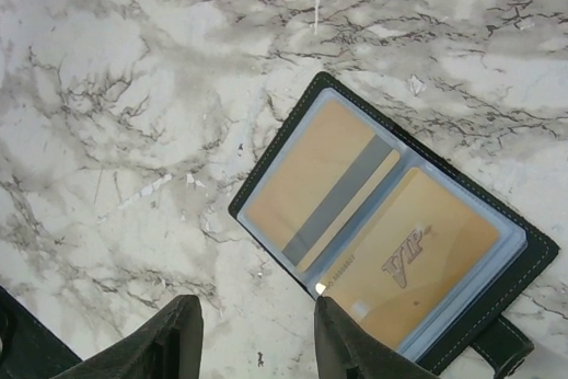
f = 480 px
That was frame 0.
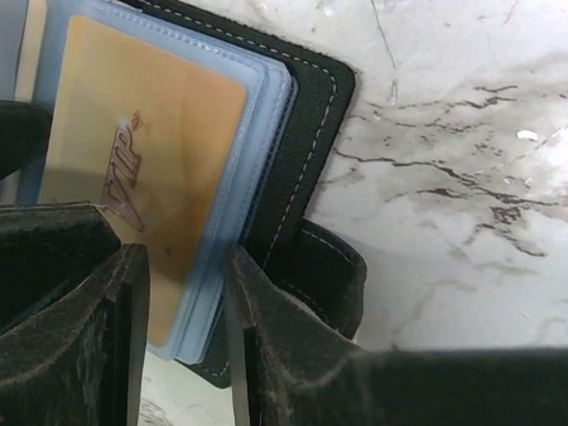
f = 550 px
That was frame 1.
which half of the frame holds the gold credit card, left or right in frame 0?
right
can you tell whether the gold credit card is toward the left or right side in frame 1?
left
